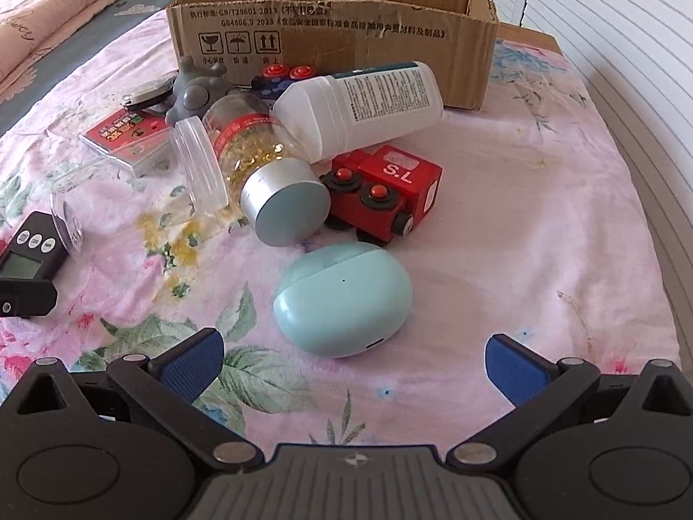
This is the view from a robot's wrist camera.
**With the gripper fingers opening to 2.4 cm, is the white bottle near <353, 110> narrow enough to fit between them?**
no

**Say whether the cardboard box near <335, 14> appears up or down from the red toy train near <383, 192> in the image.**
up

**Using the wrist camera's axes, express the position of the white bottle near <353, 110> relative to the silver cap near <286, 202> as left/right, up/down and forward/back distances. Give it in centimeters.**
right: 3.0 cm, up: 4.9 cm, forward: 2.0 cm

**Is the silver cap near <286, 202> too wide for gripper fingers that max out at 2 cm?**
yes

